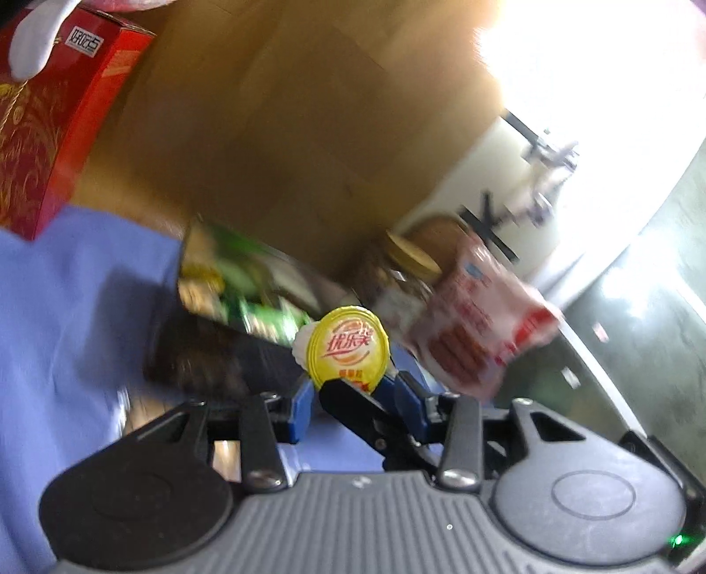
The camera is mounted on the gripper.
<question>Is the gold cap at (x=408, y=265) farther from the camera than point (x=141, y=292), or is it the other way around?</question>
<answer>the gold cap at (x=408, y=265)</answer>
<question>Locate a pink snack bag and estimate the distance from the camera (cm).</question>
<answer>(x=477, y=327), 50.6 centimeters</answer>
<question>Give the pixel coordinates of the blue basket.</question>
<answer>not visible</answer>
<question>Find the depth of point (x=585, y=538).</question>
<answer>3.5 centimeters</answer>
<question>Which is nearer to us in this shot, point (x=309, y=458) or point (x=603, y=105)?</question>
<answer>point (x=309, y=458)</answer>
